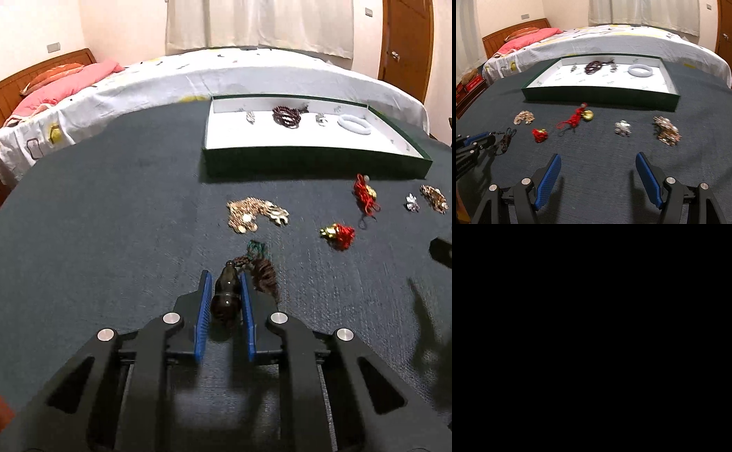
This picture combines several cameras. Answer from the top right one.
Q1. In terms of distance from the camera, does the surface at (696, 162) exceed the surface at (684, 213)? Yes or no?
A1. Yes.

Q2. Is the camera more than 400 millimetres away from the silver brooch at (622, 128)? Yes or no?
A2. No.

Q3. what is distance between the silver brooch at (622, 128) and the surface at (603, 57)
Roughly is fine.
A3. 273 millimetres.

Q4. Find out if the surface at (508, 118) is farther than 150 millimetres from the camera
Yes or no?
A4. Yes.

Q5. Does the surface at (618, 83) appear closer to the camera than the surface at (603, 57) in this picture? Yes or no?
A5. Yes.

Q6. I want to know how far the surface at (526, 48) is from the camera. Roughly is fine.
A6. 831 millimetres.

